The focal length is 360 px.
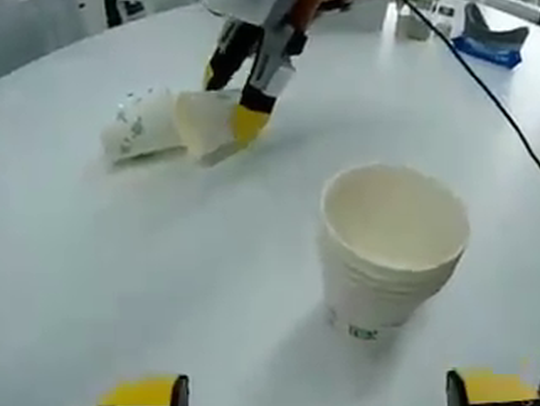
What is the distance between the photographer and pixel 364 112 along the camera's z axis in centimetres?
46.3

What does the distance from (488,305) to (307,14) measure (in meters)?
0.291

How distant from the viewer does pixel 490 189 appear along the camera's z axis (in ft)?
1.111

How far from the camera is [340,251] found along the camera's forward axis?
15.6 cm

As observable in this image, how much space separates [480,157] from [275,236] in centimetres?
28.1

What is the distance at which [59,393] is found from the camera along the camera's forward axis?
7.71 inches

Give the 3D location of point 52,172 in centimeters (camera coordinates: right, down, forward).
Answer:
(-27.3, -3.9, 38.6)

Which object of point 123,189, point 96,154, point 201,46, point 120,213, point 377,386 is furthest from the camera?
point 201,46

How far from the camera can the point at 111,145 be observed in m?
0.360

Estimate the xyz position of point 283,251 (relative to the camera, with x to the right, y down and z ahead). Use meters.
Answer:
(0.011, 0.039, 0.288)

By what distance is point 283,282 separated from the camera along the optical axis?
26.6cm

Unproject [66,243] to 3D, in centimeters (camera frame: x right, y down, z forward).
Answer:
(-19.7, 3.6, 30.1)

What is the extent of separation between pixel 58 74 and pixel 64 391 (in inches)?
27.93

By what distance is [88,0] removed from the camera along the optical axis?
7.073ft

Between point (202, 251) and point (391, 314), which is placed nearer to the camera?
point (391, 314)

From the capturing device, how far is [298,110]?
464 millimetres

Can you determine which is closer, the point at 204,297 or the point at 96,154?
the point at 204,297

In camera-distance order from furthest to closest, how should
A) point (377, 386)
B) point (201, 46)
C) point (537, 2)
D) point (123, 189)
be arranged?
point (537, 2), point (201, 46), point (123, 189), point (377, 386)

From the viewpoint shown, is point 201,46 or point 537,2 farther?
point 537,2

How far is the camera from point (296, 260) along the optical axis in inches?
11.09

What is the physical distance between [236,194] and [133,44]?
647 millimetres

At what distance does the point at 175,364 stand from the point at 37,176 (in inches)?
12.51

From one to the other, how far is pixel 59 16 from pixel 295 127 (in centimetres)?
89.4
